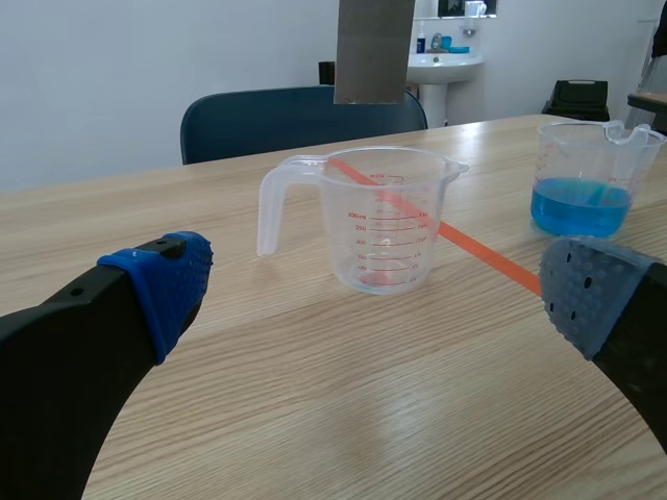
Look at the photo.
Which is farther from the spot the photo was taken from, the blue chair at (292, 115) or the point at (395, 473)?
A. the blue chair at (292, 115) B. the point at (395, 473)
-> A.
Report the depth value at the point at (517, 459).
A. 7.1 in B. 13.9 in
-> A.
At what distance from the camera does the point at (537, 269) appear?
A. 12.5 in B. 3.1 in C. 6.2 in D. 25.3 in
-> A.
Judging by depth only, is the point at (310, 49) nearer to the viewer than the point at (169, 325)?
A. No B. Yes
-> A.
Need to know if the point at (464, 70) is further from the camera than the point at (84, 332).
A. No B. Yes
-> B.
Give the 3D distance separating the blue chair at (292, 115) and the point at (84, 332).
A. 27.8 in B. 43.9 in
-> A.
